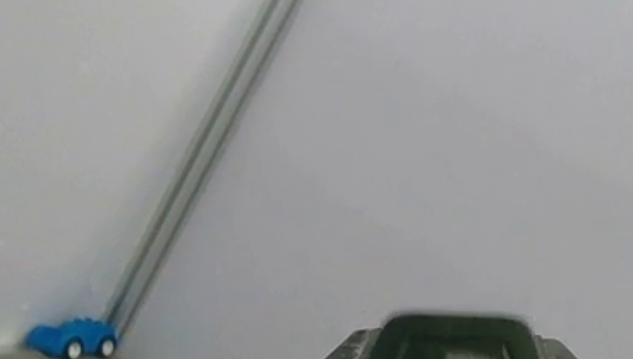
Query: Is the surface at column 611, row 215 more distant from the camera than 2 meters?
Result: No
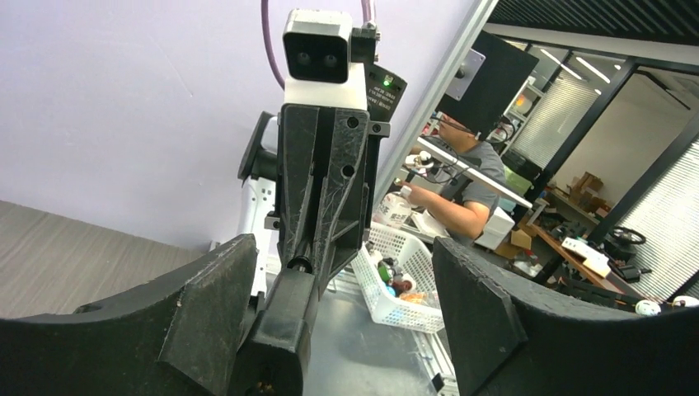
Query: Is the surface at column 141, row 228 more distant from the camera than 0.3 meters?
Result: Yes
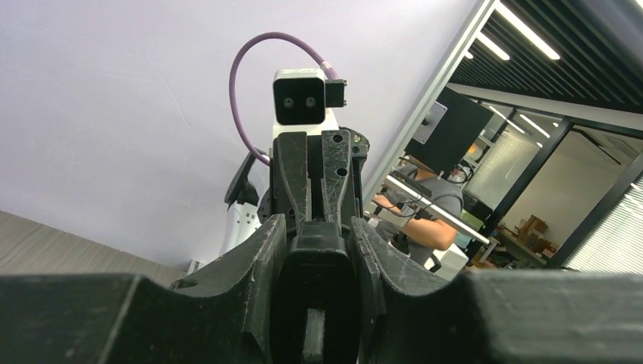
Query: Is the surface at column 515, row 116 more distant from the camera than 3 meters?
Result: Yes
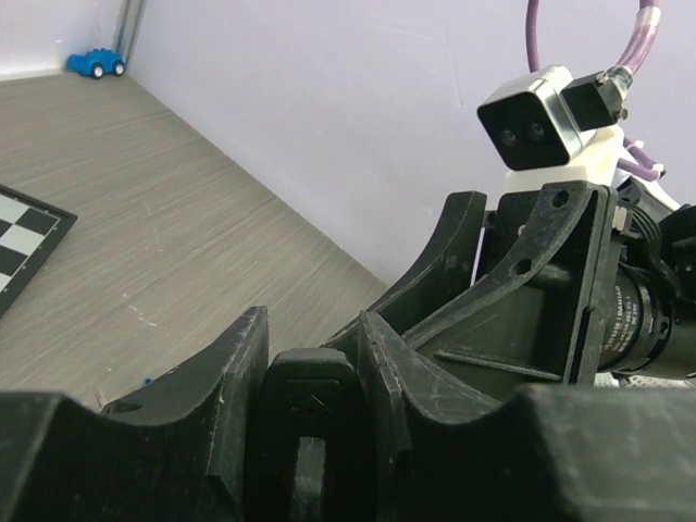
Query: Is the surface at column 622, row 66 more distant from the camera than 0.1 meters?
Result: Yes
